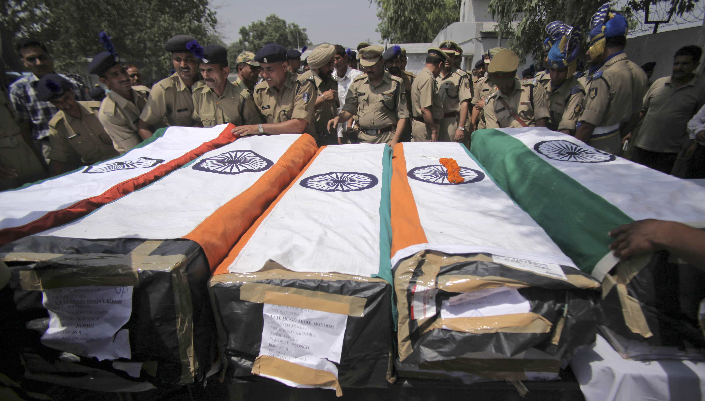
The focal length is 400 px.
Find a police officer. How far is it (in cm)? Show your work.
Pixel: (610, 85)
Endpoints: (607, 3), (607, 151)
Size in the image = 151 - 3 = 148 px
Real size ~ 91.3 cm
Distance = focal length * real size / size in the image = 400 * 91.3 / 148 = 246.8 cm
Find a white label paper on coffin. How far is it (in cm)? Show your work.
Pixel: (488, 306)
Endpoints: (441, 311), (528, 301)
Size in the image = sqrt((528 - 441)**2 + (311 - 301)**2) = 88 px
Real size ~ 25.1 cm
Distance = focal length * real size / size in the image = 400 * 25.1 / 88 = 114.1 cm
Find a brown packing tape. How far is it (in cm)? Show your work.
Pixel: (303, 298)
Endpoints: (240, 290), (364, 306)
Size in the image = sqrt((364 - 240)**2 + (306 - 290)**2) = 125 px
Real size ~ 36.2 cm
Distance = focal length * real size / size in the image = 400 * 36.2 / 125 = 115.8 cm
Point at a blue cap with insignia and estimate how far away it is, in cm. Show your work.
Pixel: (104, 57)
Endpoints: (98, 75), (110, 37)
Size in the image = sqrt((110 - 98)**2 + (75 - 37)**2) = 40 px
Real size ~ 24.7 cm
Distance = focal length * real size / size in the image = 400 * 24.7 / 40 = 247.0 cm
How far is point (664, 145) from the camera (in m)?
3.177
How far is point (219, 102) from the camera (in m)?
2.694
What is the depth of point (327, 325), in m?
1.174
